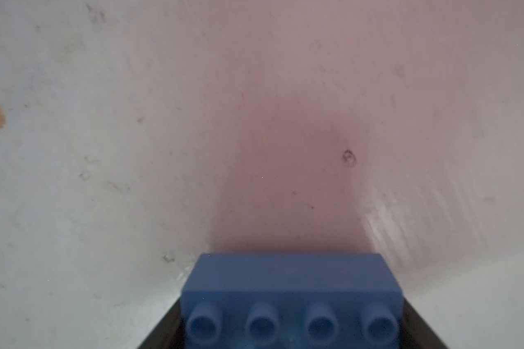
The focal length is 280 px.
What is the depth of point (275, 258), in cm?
9.7
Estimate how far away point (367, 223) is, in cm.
10.4
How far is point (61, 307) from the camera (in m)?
0.112
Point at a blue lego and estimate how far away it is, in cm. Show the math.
Location: (291, 321)
Edge pixels: (185, 324), (398, 324)
Size in pixels = 398 - 185 = 213 px
Actual size ≈ 5.8 cm
Depth = focal length · actual size / size in pixels = 280 · 5.8 / 213 = 7.6 cm
